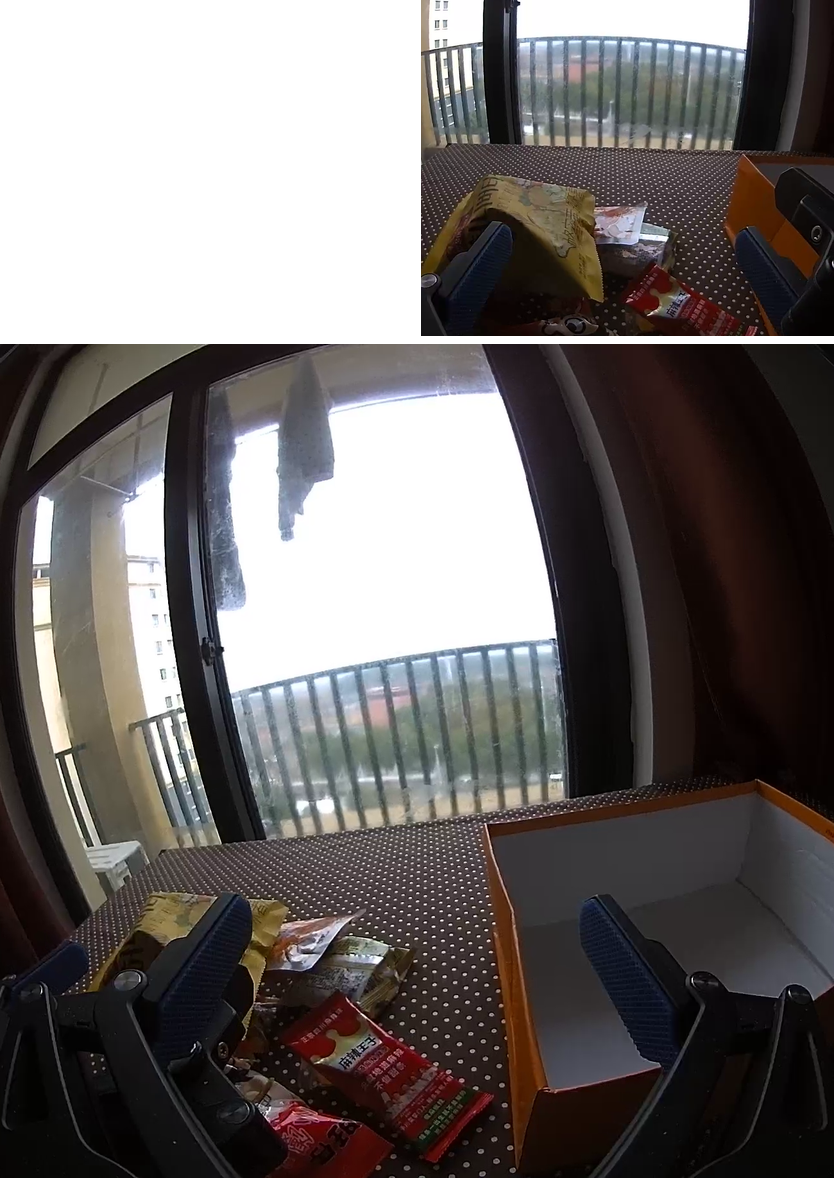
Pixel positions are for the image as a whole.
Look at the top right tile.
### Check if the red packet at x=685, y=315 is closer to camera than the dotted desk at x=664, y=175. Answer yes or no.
Yes

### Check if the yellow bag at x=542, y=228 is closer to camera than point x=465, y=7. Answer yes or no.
Yes

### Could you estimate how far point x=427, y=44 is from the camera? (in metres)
1.838

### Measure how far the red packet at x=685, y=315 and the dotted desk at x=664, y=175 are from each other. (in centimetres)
32.9

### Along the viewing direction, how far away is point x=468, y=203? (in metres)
0.240

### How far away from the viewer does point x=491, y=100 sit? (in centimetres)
67.0

